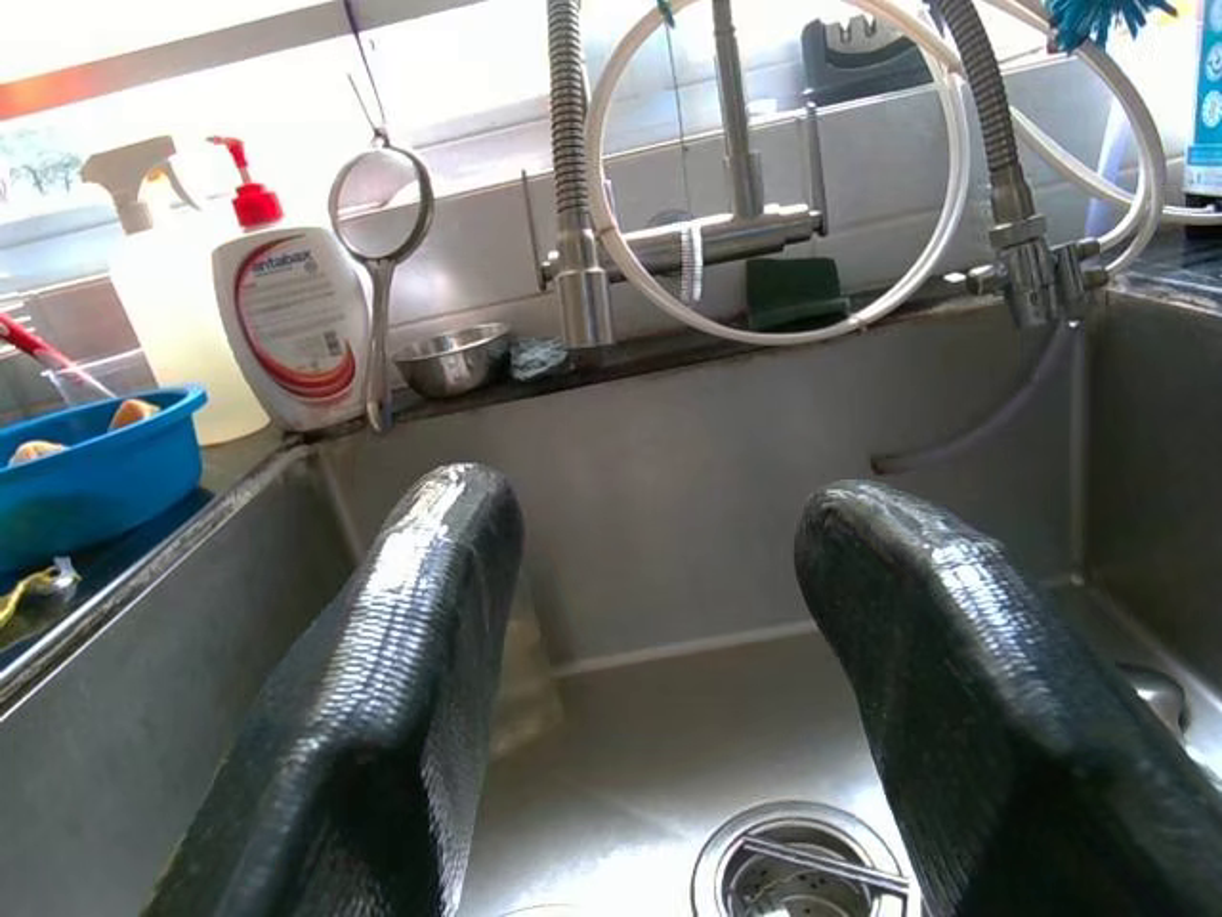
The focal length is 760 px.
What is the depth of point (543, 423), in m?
0.52
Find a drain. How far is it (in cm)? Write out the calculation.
Pixel: (802, 858)
Edge pixels: (697, 857), (896, 857)
Size in pixels = 896 - 697 = 199 px
Actual size ~ 10.5 cm
Distance = focal length * actual size / size in pixels = 760 * 10.5 / 199 = 40.1 cm
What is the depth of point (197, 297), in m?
0.51
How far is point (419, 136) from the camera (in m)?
0.56
